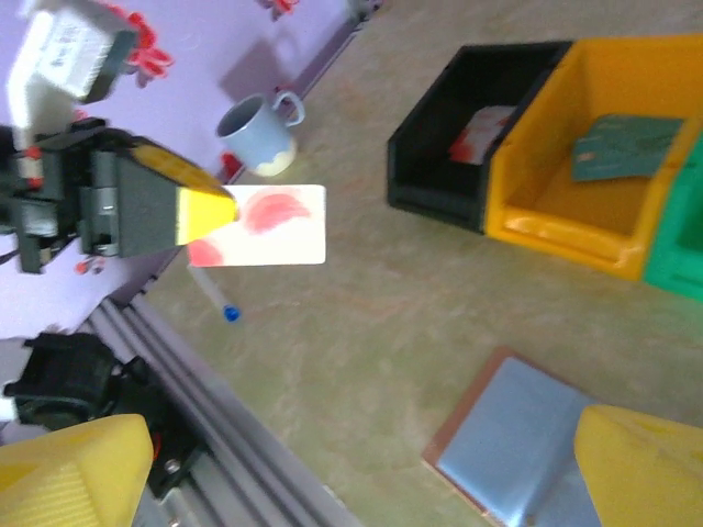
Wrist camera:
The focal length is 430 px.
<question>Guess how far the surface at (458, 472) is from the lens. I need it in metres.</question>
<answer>The surface at (458, 472) lies at roughly 0.29 m from the camera.</answer>
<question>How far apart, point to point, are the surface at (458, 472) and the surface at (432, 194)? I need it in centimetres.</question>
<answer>As the crow flies, the surface at (458, 472) to the surface at (432, 194) is 24 cm.</answer>
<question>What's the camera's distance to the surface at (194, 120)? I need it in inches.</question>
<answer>The camera is separated from the surface at (194, 120) by 29 in.</answer>
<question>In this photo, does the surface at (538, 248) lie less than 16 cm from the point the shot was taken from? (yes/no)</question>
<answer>no</answer>
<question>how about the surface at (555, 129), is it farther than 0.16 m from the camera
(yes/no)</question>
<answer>yes</answer>
